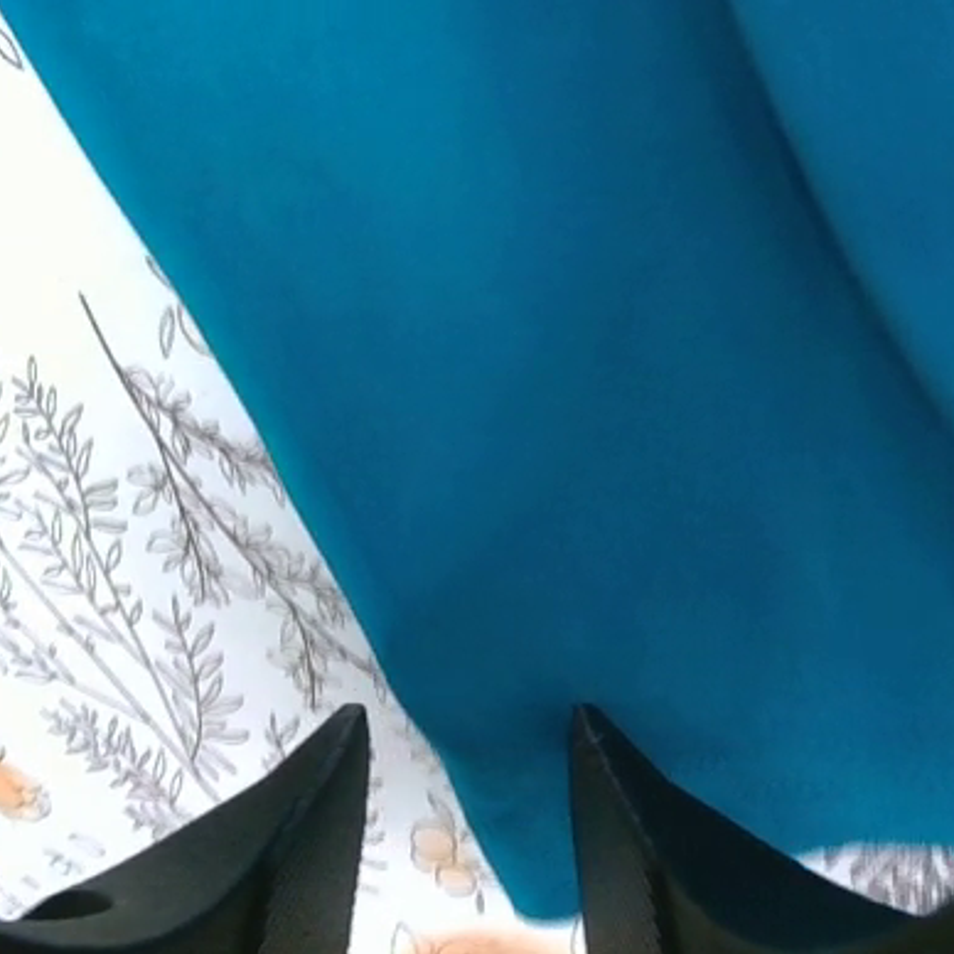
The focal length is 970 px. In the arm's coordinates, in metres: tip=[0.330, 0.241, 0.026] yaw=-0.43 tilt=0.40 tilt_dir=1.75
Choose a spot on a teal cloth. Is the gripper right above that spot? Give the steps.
Teal cloth: at (756, 379)
Spot straight below the gripper: (477, 699)
Gap right in the picture: about 0.035 m
Gap up in the picture: about 0.056 m
Picture right, in the arm's axes = (cos(yaw), sin(yaw)) = (cos(-0.43), sin(-0.43)) = (0.909, -0.417)
Picture up, in the arm's axes = (-sin(yaw), cos(yaw)) = (0.417, 0.909)
Move = gap right * picture right + gap up * picture up = 0.035 * (0.909, -0.417) + 0.056 * (0.417, 0.909) = (0.055, 0.036) m
Goal = tip + move = (0.330, 0.241) + (0.055, 0.036) = (0.385, 0.277) m
Distance to move = sqrt(0.055^2 + 0.036^2) = 0.066 m
Lined up (within 0.02 m)? 0.066 >= 0.02, so no
